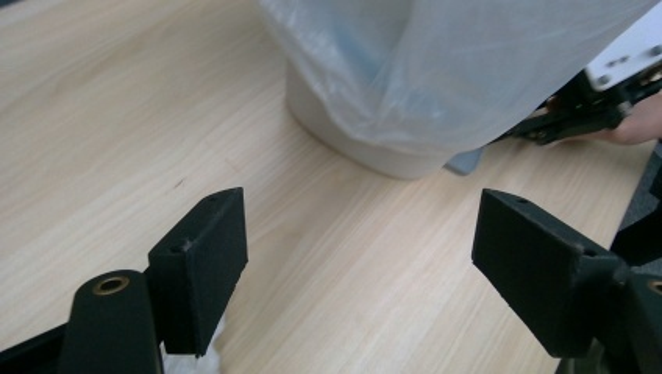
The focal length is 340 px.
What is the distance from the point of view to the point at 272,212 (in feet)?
0.967

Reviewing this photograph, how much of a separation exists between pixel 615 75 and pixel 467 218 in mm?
159

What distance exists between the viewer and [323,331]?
26.5cm

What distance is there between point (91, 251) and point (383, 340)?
23.7 cm

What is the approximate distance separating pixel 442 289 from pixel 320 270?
0.109 m

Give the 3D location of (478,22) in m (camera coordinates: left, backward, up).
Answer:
(-0.063, -0.144, 0.070)

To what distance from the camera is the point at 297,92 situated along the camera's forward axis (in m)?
0.302

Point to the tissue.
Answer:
(191, 363)

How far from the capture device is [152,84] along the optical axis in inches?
12.68

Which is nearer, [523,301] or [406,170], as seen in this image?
[523,301]

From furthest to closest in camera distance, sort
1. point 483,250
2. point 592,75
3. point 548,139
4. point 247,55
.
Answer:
point 247,55, point 548,139, point 592,75, point 483,250

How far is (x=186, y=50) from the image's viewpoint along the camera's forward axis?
13.59 inches

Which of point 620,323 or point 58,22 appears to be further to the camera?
point 58,22

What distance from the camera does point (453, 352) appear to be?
0.909 feet

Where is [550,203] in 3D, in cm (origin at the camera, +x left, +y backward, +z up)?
(-23.2, -35.6, -1.7)

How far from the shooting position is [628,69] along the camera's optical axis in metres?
0.236

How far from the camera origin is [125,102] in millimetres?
310

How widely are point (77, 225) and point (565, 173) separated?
1.561 ft
